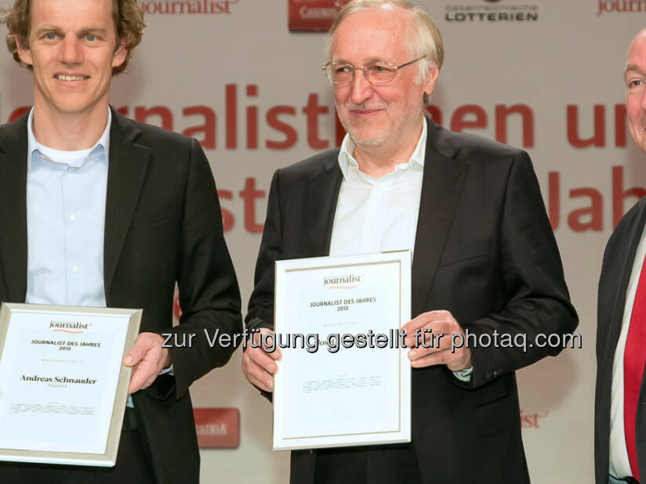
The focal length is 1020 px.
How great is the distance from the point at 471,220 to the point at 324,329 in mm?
450

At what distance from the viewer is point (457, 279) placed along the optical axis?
2.35 meters

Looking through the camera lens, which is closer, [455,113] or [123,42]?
[123,42]

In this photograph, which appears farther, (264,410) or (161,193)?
(264,410)

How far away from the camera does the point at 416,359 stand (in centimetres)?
217

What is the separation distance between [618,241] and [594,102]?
10.2 ft

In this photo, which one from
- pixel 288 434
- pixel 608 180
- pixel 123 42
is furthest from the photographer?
pixel 608 180

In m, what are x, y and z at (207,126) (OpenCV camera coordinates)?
(-0.63, -0.63, 5.61)

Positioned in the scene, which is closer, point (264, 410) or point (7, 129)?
point (7, 129)

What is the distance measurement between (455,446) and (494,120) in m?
3.46

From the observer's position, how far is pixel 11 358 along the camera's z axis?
225 cm

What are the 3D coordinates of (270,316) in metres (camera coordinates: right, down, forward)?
(-0.13, 0.19, 2.54)

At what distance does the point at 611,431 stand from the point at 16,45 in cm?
172

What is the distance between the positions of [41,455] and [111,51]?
3.25ft

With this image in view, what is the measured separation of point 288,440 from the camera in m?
2.20

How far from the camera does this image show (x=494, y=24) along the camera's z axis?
5.50m

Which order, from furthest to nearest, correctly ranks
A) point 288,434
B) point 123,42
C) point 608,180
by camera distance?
point 608,180, point 123,42, point 288,434

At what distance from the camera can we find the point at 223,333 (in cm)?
242

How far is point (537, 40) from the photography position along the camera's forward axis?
5.48 m

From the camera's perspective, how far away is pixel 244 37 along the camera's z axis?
559 centimetres

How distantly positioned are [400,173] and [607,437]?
81 cm

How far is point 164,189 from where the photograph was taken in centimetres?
246

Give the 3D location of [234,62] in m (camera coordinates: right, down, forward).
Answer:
(-0.48, -0.98, 5.60)
